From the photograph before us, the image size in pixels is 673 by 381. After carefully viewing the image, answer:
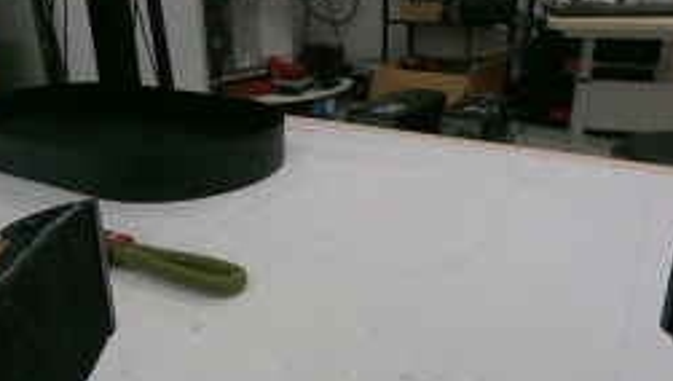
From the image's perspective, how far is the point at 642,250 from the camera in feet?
0.90

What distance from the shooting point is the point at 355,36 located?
358.2cm

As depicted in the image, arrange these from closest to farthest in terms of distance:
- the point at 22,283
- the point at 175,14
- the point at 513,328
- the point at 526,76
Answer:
1. the point at 22,283
2. the point at 513,328
3. the point at 175,14
4. the point at 526,76

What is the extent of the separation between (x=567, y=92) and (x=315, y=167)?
8.596ft

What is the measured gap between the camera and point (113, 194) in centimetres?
35.0

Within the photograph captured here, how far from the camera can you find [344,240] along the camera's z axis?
297 millimetres

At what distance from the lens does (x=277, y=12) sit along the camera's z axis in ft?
10.66

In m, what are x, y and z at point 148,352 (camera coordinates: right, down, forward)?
(-0.069, 0.060, 0.212)

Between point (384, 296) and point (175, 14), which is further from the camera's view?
point (175, 14)

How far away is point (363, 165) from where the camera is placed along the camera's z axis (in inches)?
16.10

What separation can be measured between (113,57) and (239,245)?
142.5 centimetres

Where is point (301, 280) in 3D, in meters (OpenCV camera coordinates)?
(-0.016, 0.040, 0.260)

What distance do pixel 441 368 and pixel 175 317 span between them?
107 millimetres

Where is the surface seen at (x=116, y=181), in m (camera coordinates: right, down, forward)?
(-0.132, -0.006, 0.346)

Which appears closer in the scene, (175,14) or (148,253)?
(148,253)

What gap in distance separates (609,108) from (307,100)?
1.68 metres

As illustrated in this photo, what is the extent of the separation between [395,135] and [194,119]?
0.17 metres

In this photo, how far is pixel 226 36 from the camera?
125.89 inches

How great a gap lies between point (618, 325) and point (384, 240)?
11.4 centimetres

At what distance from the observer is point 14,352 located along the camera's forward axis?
0.210 ft

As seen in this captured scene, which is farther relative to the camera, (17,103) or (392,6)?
(392,6)

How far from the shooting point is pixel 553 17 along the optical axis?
134.1 cm

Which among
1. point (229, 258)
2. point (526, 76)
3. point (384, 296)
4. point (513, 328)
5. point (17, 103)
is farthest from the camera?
point (526, 76)
